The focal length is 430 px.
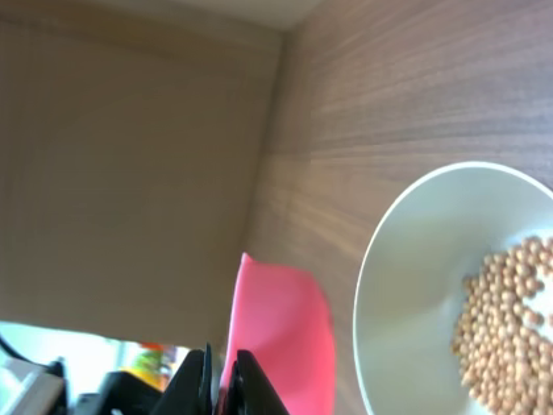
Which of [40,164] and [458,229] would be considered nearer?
[458,229]

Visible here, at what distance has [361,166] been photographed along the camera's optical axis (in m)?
0.544

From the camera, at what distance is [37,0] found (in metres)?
0.832

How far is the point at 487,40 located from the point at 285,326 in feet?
1.196

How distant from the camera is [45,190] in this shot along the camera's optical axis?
901 mm

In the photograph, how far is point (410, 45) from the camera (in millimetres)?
485

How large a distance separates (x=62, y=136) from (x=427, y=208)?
850 mm

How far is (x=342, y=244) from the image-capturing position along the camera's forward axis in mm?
556

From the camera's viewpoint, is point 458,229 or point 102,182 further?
point 102,182

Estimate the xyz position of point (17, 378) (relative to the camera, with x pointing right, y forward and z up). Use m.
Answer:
(-0.170, 0.259, -0.113)

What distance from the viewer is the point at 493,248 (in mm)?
279

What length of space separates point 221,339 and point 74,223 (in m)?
0.460

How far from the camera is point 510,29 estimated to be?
0.359 meters

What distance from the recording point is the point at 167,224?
38.38 inches

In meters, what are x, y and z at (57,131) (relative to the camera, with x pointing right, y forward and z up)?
(-0.482, 0.886, 0.169)

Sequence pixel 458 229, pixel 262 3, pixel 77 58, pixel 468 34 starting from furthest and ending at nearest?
pixel 77 58 > pixel 262 3 > pixel 468 34 > pixel 458 229

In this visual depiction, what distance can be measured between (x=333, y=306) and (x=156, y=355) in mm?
2252

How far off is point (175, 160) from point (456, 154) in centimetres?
68.4

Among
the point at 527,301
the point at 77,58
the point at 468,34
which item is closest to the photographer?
the point at 527,301

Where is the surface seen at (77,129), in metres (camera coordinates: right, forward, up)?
(-0.440, 0.895, 0.172)

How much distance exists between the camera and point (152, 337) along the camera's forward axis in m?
1.024

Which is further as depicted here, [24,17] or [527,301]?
[24,17]

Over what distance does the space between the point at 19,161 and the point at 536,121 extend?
93.3cm
